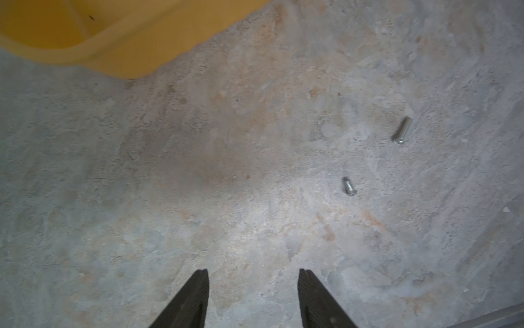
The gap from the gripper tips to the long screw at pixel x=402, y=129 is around 16.0 centimetres.
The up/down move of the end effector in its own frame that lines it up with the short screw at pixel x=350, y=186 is 0.6 centimetres up.
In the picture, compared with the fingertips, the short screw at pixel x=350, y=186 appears higher.
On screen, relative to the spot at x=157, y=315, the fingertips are higher.
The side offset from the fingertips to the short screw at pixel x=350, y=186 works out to 8.2 centimetres right.
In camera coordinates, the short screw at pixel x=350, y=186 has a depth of 15.8 centimetres.
